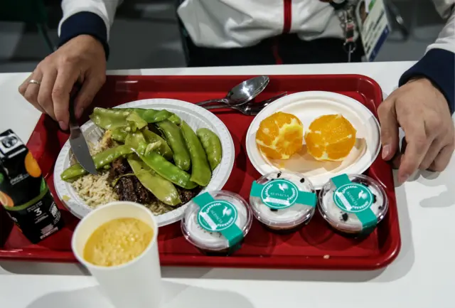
From this vantage point, how far off is the snow pea pod seen at (97, 162)?

roughly 865 mm

Looking at this photo, what's the depth of the knife seen at (79, 138)?

roughly 892 mm

Find the depth of the plate of food seen at (148, 158).

roughly 852 mm

Can you estimate how far the white paper plate seen at (158, 104) is from the knife seen at (79, 138)?

roughly 118 mm

depth check: the spot at (97, 194) vs the spot at (259, 26), which is farther

the spot at (259, 26)

What's the depth to the white paper plate seen at (158, 104)?

roughly 933 mm

